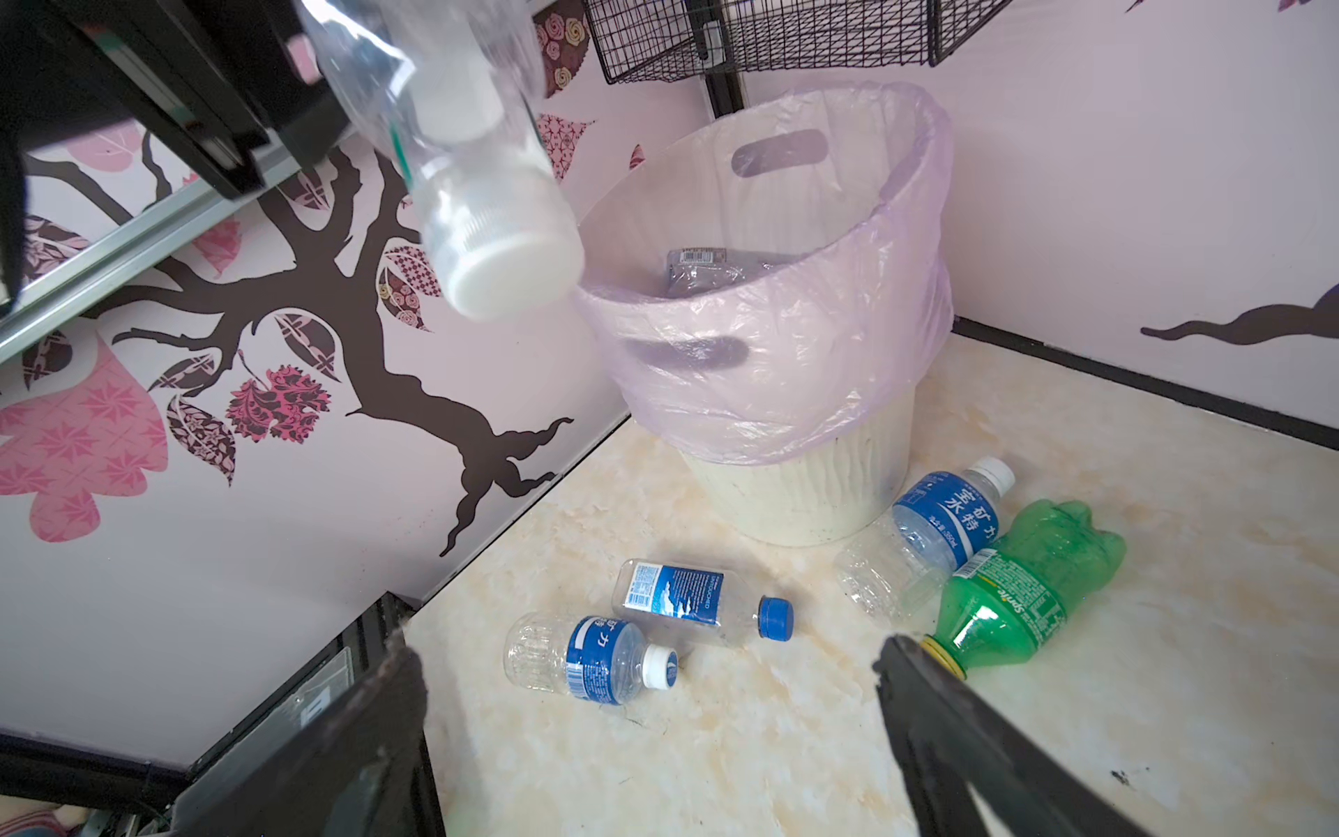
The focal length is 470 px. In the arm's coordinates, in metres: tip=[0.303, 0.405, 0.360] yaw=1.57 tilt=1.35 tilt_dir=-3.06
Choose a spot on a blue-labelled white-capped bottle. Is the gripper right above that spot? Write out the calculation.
Blue-labelled white-capped bottle: pixel (942, 523)
Where the gripper would land: below the picture
Gap right in the picture ~ 0.140 m
Gap up in the picture ~ 0.175 m
Picture right, in the arm's axes = (cos(yaw), sin(yaw)) = (cos(1.57), sin(1.57)) = (0.001, 1.000)
Picture up, in the arm's axes = (-sin(yaw), cos(yaw)) = (-1.000, 0.001)
Move = gap right * picture right + gap up * picture up = 0.140 * (0.001, 1.000) + 0.175 * (-1.000, 0.001) = (-0.175, 0.140) m
Goal = tip + move = (0.303, 0.405) + (-0.175, 0.140) = (0.128, 0.545) m
Distance to move = sqrt((-0.175)**2 + 0.140**2) = 0.224 m
Lined up (within 0.02 m)? 0.224 >= 0.02, so no
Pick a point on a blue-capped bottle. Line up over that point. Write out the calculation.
Blue-capped bottle: pixel (688, 593)
Where the gripper would land: below the picture
Gap right in the picture ~ -0.070 m
Gap up in the picture ~ 0.170 m
Picture right, in the arm's axes = (cos(yaw), sin(yaw)) = (cos(1.57), sin(1.57)) = (0.001, 1.000)
Picture up, in the arm's axes = (-sin(yaw), cos(yaw)) = (-1.000, 0.001)
Move = gap right * picture right + gap up * picture up = -0.070 * (0.001, 1.000) + 0.170 * (-1.000, 0.001) = (-0.170, -0.070) m
Goal = tip + move = (0.303, 0.405) + (-0.170, -0.070) = (0.133, 0.335) m
Distance to move = sqrt((-0.170)**2 + (-0.070)**2) = 0.184 m
Lined up before the move (within 0.02 m)? 0.184 >= 0.02, so no
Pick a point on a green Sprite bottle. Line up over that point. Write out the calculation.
Green Sprite bottle: pixel (1015, 587)
Where the gripper would land: below the picture
Gap right in the picture ~ 0.162 m
Gap up in the picture ~ 0.122 m
Picture right, in the arm's axes = (cos(yaw), sin(yaw)) = (cos(1.57), sin(1.57)) = (0.001, 1.000)
Picture up, in the arm's axes = (-sin(yaw), cos(yaw)) = (-1.000, 0.001)
Move = gap right * picture right + gap up * picture up = 0.162 * (0.001, 1.000) + 0.122 * (-1.000, 0.001) = (-0.122, 0.162) m
Goal = tip + move = (0.303, 0.405) + (-0.122, 0.162) = (0.181, 0.567) m
Distance to move = sqrt((-0.122)**2 + 0.162**2) = 0.203 m
Lined up before the move (within 0.02 m)? 0.203 >= 0.02, so no
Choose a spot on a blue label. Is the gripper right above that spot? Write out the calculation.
Blue label: pixel (588, 655)
Where the gripper would land: below the picture
Gap right in the picture ~ -0.162 m
Gap up in the picture ~ 0.135 m
Picture right, in the arm's axes = (cos(yaw), sin(yaw)) = (cos(1.57), sin(1.57)) = (0.001, 1.000)
Picture up, in the arm's axes = (-sin(yaw), cos(yaw)) = (-1.000, 0.001)
Move = gap right * picture right + gap up * picture up = -0.162 * (0.001, 1.000) + 0.135 * (-1.000, 0.001) = (-0.135, -0.162) m
Goal = tip + move = (0.303, 0.405) + (-0.135, -0.162) = (0.168, 0.243) m
Distance to move = sqrt((-0.135)**2 + (-0.162)**2) = 0.211 m
Lined up (within 0.02 m)? 0.211 >= 0.02, so no
